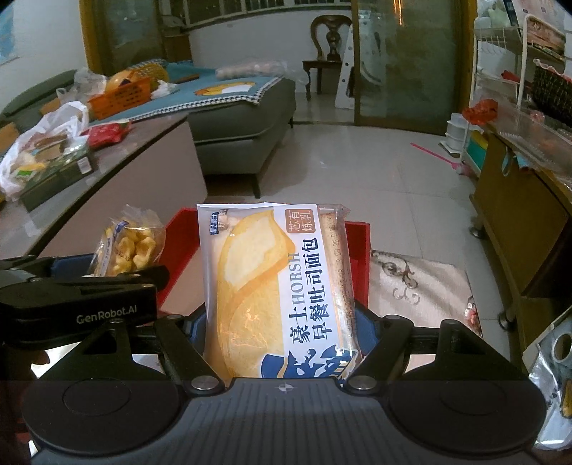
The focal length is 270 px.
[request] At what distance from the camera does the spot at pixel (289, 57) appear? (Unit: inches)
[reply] Its depth is about 92.8 inches.
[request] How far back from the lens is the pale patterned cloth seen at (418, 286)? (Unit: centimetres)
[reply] About 33.5 centimetres from the camera.
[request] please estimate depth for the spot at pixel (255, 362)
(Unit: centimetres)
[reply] Estimated at 11.1 centimetres.
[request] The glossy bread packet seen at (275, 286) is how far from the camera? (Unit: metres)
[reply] The glossy bread packet seen at (275, 286) sits about 0.130 metres away.
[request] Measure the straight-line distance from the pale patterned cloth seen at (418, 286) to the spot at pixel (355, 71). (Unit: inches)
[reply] 63.7 inches or so.
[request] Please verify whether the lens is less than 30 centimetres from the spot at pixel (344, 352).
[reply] Yep
